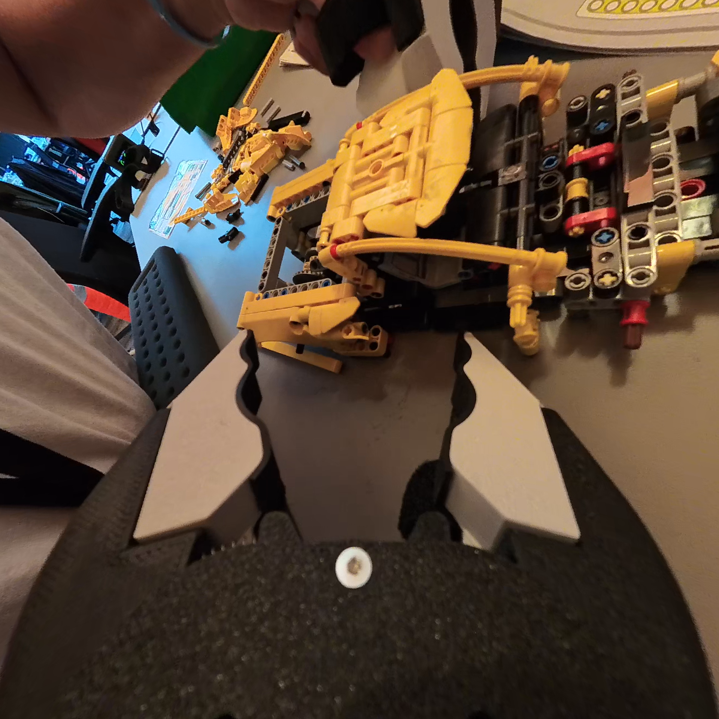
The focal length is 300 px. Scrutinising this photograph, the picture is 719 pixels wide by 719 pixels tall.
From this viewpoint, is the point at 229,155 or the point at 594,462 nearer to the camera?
the point at 594,462

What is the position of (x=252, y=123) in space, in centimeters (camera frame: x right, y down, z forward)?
(-13.1, -29.1, 37.2)

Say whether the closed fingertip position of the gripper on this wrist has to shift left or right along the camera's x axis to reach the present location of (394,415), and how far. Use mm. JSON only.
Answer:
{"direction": "right", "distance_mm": 19}

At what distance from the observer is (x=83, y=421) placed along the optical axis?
0.204 m

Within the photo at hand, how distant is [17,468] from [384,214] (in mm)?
219

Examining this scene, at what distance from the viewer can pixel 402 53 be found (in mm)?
140

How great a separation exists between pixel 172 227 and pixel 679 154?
54.9cm

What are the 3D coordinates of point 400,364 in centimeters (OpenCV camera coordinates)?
(2.3, 0.3, 16.8)

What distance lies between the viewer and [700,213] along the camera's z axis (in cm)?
9.8

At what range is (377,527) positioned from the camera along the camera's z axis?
149mm

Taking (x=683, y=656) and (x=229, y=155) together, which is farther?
(x=229, y=155)

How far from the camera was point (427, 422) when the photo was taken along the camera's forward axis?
0.490 ft

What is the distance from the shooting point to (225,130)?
426 mm

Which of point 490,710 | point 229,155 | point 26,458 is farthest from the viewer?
point 229,155

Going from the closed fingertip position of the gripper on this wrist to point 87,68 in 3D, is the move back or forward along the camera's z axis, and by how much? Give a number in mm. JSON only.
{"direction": "forward", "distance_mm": 83}

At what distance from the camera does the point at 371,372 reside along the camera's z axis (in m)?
0.177

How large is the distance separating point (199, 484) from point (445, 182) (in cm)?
11.2

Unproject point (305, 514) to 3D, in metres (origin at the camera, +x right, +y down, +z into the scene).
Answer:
(-0.032, 0.090, 0.175)

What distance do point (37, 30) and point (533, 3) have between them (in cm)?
33.5

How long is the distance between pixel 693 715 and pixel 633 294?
0.101 m

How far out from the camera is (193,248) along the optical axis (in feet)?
1.284

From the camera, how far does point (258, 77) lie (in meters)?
0.415

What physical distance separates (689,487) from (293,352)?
0.195 m

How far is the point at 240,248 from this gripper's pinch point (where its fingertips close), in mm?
229

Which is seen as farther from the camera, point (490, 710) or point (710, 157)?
point (710, 157)

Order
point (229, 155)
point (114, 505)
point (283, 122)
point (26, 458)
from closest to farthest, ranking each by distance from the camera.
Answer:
1. point (114, 505)
2. point (26, 458)
3. point (283, 122)
4. point (229, 155)

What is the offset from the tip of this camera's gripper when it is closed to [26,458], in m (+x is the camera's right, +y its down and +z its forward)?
(-0.177, 0.068, 0.009)
